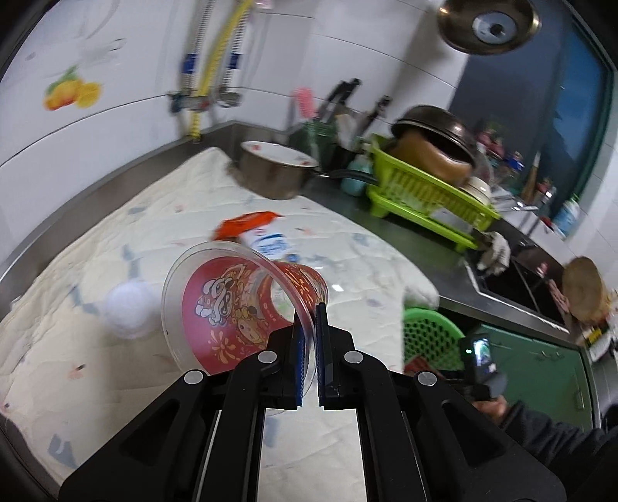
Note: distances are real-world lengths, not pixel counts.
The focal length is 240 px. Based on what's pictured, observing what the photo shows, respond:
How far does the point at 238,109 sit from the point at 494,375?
2.859 feet

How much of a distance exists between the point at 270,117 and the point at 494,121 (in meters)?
0.863

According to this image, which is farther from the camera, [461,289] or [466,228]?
[466,228]

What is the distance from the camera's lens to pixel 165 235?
362mm

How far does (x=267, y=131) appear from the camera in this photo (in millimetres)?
614

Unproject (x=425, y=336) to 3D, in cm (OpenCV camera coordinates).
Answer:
(29.5, 22.2, 53.5)

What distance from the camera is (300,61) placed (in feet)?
1.587

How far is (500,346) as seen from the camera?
1.788 feet

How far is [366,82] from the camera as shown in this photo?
25.78 inches

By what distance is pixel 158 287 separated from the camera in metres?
0.286

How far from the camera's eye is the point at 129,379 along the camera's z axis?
18.3 centimetres

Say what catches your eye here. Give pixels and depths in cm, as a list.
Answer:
- white quilted cloth [115, 239]: 29.6 cm
- white crumpled ball [129, 309]: 23.3 cm
- orange wrapper [243, 226]: 35.8 cm
- white packet [268, 243]: 36.0 cm
- steel pot [274, 170]: 49.3 cm
- green dish rack [425, 193]: 55.8 cm

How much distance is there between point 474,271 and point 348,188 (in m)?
0.461

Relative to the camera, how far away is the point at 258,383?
2.56 inches

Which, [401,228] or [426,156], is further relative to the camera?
[401,228]

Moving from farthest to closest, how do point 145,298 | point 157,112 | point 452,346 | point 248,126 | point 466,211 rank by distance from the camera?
point 248,126 > point 466,211 > point 452,346 > point 157,112 > point 145,298

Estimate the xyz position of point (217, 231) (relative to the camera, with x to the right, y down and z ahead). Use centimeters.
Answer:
(-15.6, -3.0, 37.4)

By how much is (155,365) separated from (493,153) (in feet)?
3.868
